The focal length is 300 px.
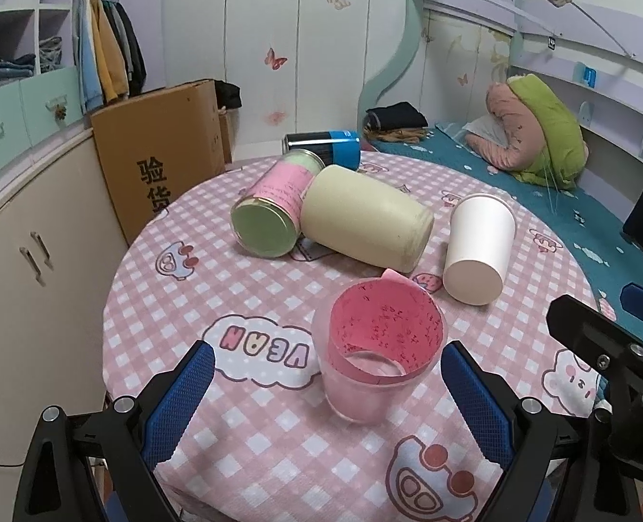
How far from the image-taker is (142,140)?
824 mm

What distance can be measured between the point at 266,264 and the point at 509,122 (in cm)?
153.3

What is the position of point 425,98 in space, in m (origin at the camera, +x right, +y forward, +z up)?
(0.655, 1.596, 1.036)

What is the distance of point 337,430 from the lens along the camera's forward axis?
0.519 feet

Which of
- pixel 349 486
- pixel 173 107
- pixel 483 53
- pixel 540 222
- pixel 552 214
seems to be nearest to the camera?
pixel 349 486

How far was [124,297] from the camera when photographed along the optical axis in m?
0.242

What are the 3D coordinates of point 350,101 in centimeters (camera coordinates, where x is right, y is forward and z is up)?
(16.8, 156.0, 94.2)

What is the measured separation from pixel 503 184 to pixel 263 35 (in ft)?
4.686

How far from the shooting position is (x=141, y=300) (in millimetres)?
239

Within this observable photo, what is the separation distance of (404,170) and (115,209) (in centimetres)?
108.0

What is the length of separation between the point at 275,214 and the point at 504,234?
204 millimetres

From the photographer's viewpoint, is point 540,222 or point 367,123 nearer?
point 540,222

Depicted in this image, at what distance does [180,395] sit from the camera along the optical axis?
8.0 centimetres

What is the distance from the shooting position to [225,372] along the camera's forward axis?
18.9cm

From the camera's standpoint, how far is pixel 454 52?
4.574 feet

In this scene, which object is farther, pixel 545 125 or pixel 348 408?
pixel 545 125

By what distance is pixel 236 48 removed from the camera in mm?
1232
